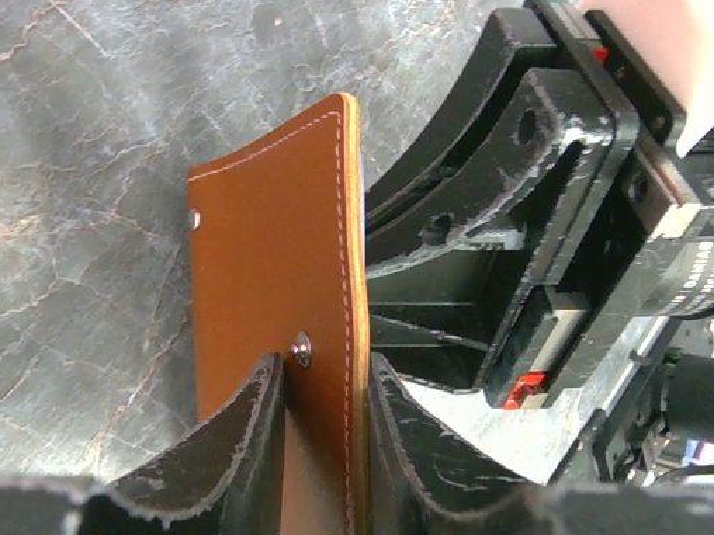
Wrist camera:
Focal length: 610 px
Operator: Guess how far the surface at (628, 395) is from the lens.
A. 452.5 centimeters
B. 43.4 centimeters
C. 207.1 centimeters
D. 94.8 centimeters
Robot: B.
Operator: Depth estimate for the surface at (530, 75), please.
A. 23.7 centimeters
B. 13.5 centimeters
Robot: B.
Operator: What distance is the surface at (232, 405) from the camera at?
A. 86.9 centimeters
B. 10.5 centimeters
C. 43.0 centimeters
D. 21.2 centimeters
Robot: B.
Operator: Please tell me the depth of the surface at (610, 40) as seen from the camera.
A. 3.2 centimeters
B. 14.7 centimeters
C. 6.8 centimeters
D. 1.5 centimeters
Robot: B.
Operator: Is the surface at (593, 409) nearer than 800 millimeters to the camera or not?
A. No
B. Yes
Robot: B.
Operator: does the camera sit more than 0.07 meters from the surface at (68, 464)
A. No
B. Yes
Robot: B.
